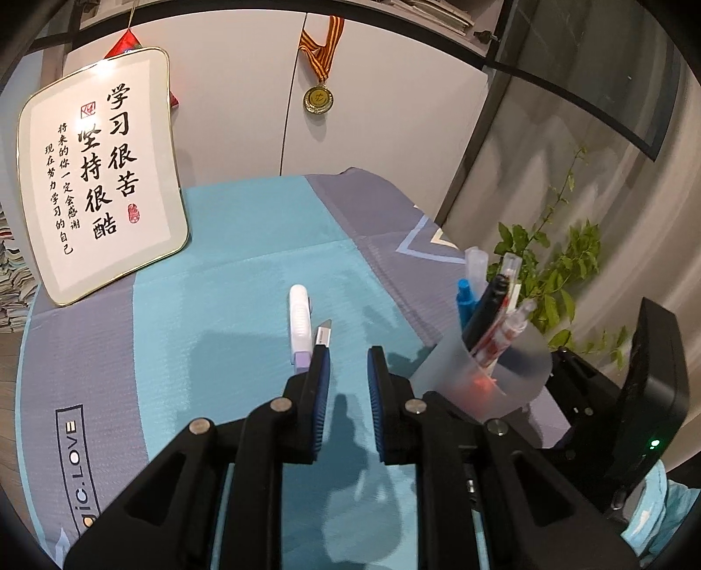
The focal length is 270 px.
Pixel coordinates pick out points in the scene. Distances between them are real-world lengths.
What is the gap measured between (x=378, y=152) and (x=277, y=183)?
35.2 centimetres

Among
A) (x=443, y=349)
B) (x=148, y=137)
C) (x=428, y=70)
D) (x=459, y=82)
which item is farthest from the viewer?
(x=459, y=82)

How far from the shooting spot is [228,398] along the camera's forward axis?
0.170 meters

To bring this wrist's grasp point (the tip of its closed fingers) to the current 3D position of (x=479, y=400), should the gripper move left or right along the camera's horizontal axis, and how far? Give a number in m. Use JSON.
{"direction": "right", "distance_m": 0.069}

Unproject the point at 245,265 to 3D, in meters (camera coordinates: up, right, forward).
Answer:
(0.021, -0.108, 0.259)

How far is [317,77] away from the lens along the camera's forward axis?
42.7 centimetres

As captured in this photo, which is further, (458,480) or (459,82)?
(459,82)

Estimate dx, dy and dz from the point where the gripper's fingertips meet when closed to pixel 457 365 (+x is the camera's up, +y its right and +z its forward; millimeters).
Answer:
(-8, 57, 3)

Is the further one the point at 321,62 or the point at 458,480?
the point at 321,62

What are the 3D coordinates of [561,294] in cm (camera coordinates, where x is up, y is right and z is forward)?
(-1.8, 48.8, 48.4)

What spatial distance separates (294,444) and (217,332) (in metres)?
0.167

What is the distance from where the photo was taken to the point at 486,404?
122 mm

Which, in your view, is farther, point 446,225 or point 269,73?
point 446,225

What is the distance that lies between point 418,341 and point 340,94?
52.7 centimetres

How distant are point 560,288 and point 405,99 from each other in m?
0.585

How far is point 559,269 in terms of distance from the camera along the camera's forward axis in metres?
0.506

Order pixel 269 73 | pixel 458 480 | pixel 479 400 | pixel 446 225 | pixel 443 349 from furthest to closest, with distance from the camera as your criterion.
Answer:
pixel 446 225 > pixel 269 73 > pixel 443 349 > pixel 479 400 > pixel 458 480

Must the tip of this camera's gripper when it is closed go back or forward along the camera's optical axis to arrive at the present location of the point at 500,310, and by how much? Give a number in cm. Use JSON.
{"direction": "back", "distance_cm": 2.8}

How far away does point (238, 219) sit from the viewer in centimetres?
30.7

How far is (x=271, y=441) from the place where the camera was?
0.203 feet

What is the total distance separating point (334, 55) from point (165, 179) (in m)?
0.433

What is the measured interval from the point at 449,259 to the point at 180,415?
34.7cm

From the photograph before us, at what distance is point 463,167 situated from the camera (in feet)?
2.489

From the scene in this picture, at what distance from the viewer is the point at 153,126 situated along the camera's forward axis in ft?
0.587

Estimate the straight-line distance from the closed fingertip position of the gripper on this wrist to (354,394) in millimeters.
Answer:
83

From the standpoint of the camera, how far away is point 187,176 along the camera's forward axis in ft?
1.551

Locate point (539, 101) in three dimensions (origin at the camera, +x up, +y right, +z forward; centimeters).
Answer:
(52.8, 53.6, 48.4)
